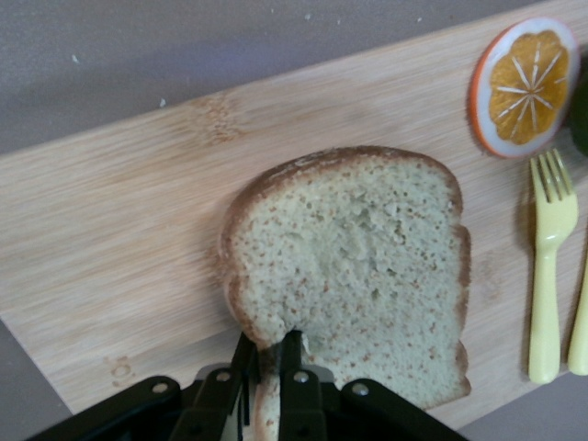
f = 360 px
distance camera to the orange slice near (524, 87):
16 cm
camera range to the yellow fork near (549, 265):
20 cm
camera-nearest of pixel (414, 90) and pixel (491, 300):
pixel (414, 90)
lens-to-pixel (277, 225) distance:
13 cm
